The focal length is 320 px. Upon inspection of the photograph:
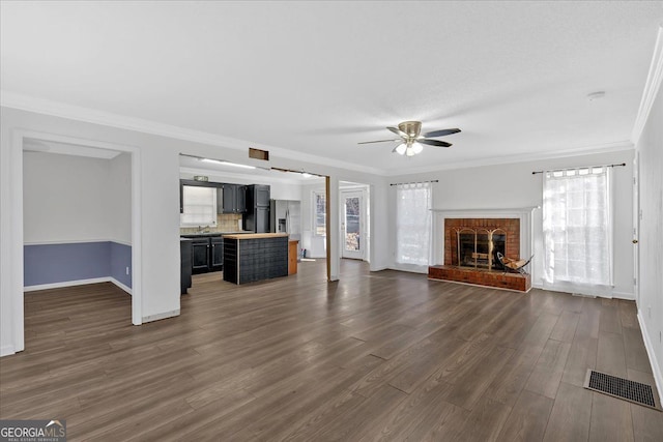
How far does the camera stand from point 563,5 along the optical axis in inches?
70.2

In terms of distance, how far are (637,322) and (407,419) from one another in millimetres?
3819

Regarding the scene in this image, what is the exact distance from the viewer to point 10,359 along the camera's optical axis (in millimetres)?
3004

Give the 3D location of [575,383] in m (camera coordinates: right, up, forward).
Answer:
(1.98, -1.32, 2.57)

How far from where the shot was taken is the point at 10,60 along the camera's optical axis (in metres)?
2.44

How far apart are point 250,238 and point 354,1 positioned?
17.5 ft

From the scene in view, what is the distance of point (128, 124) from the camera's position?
3828mm

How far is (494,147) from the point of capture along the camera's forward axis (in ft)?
17.6

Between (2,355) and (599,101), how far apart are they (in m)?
6.46

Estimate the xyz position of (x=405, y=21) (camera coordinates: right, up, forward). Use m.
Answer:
(0.45, 1.22, 1.93)

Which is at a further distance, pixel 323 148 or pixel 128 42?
pixel 323 148

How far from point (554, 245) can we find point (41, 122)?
7.48 m

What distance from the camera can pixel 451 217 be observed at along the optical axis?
6906 millimetres

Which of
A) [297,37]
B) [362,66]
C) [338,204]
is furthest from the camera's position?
[338,204]

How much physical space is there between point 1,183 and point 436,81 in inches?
166

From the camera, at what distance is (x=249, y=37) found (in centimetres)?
212

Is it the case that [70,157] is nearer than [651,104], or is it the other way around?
[651,104]

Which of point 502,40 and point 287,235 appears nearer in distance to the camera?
point 502,40

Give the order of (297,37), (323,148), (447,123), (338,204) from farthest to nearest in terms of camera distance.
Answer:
1. (338,204)
2. (323,148)
3. (447,123)
4. (297,37)

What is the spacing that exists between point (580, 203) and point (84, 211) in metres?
9.13

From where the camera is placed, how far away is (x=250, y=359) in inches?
118

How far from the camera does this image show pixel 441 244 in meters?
7.07

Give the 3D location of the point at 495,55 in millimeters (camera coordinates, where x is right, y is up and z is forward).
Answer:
(1206, 1217, 2332)
